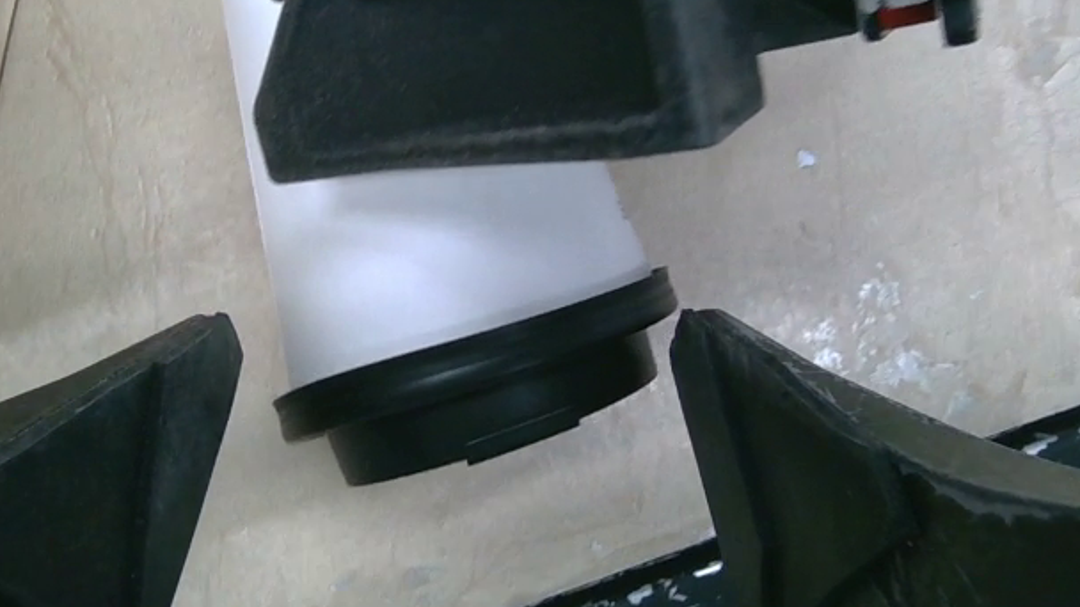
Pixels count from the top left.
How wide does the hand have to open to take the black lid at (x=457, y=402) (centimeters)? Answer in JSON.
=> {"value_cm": 1.8}
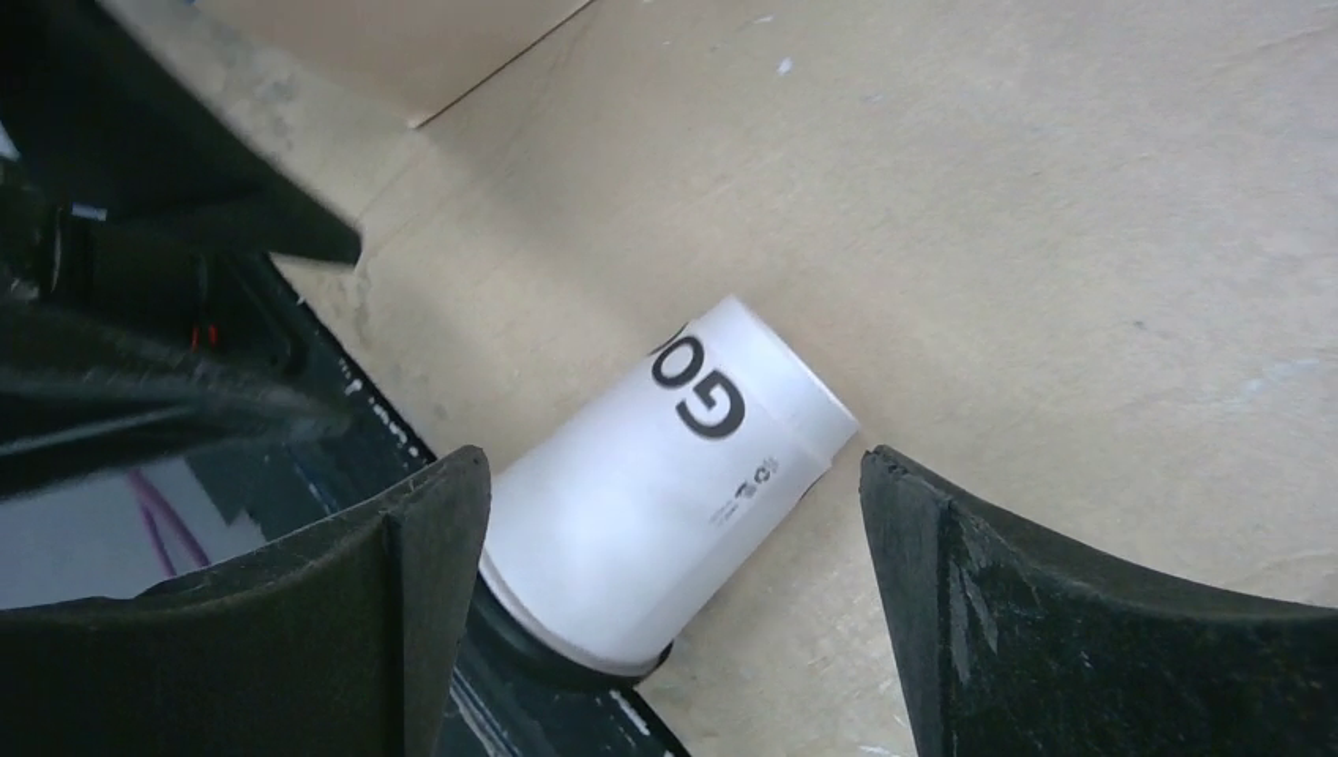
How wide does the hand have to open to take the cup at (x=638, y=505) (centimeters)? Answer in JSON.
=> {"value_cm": 6.9}
